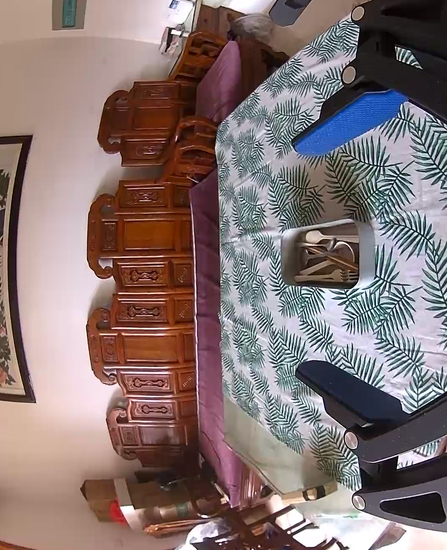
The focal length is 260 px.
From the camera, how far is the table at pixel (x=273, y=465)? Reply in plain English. From where the picture was taken, the table at pixel (x=273, y=465) is about 25.7 inches away.
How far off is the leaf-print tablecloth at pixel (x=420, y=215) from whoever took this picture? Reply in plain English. Relative to the camera, the leaf-print tablecloth at pixel (x=420, y=215) sits at a depth of 12.2 inches.
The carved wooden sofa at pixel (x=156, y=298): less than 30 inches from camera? no
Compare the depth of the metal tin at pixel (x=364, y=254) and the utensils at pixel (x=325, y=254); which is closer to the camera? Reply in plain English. Measured from the camera, the closer of the metal tin at pixel (x=364, y=254) and the utensils at pixel (x=325, y=254) is the metal tin.
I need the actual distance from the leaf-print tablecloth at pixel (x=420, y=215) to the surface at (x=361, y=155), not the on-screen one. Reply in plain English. The estimated distance from the surface at (x=361, y=155) to the leaf-print tablecloth at pixel (x=420, y=215) is 6.7 inches.
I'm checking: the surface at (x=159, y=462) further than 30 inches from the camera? yes
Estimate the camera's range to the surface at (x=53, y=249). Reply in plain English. The camera sees the surface at (x=53, y=249) at a depth of 52.1 inches.
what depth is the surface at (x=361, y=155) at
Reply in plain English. The camera sees the surface at (x=361, y=155) at a depth of 15.6 inches.
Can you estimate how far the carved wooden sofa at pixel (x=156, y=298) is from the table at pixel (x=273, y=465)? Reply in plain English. The straight-line distance between the table at pixel (x=273, y=465) and the carved wooden sofa at pixel (x=156, y=298) is 44.8 inches.
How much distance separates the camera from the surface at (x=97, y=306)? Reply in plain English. The range from the camera to the surface at (x=97, y=306) is 57.5 inches.
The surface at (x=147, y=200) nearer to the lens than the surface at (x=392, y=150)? no
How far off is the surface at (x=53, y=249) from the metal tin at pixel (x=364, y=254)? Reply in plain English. Between the metal tin at pixel (x=364, y=254) and the surface at (x=53, y=249), the distance is 63.1 inches.
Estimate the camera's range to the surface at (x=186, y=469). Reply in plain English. The surface at (x=186, y=469) appears at a camera distance of 59.6 inches.
